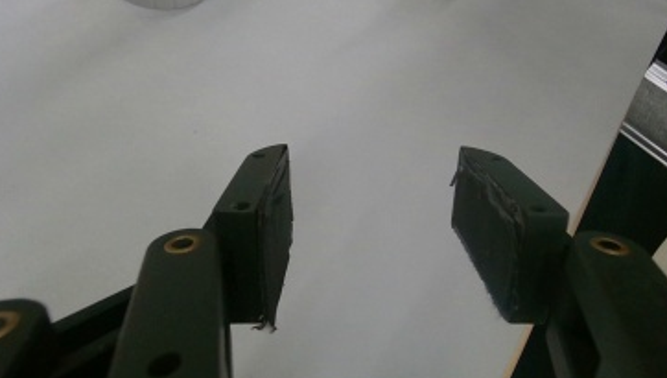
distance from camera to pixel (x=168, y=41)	216 millimeters
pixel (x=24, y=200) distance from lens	167 millimeters
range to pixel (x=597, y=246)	71 millimeters
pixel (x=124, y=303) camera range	73 millimeters
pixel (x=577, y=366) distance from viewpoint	65 millimeters
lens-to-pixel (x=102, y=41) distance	208 millimeters
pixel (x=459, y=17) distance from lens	278 millimeters
